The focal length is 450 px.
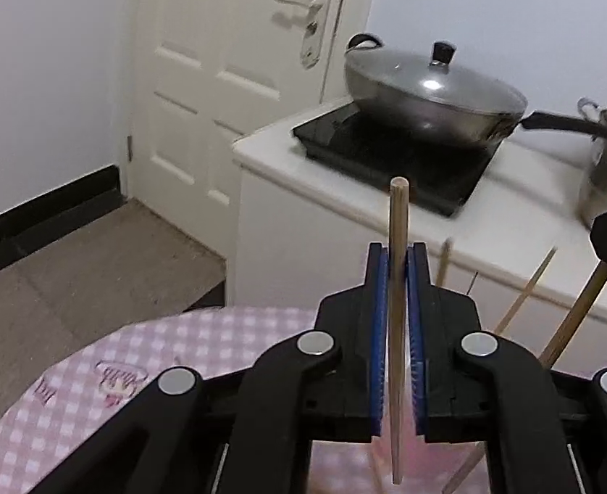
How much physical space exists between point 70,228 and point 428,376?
1.772 metres

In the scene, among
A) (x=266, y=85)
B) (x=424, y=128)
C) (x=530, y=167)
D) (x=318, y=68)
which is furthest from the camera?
(x=266, y=85)

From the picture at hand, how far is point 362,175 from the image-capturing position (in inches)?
24.98

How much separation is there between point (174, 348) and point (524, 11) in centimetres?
86.9

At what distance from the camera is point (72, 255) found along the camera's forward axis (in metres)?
1.484

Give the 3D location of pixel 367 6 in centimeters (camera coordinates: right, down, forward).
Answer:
(13.4, -54.6, 91.4)

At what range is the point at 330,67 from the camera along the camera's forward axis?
103.9 centimetres

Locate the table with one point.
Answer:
[54, 408]

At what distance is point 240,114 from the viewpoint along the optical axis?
1278 mm

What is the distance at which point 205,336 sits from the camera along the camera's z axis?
46.8cm

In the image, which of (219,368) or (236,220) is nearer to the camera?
(219,368)

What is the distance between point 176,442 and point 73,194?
1.822m

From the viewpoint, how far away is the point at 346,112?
2.477 feet

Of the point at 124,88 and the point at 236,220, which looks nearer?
the point at 236,220

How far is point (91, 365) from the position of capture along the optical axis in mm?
407

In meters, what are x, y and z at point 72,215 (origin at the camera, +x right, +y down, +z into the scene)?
(-0.929, -0.072, 1.627)

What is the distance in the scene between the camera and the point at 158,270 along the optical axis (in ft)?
4.981

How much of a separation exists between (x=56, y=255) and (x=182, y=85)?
769 millimetres
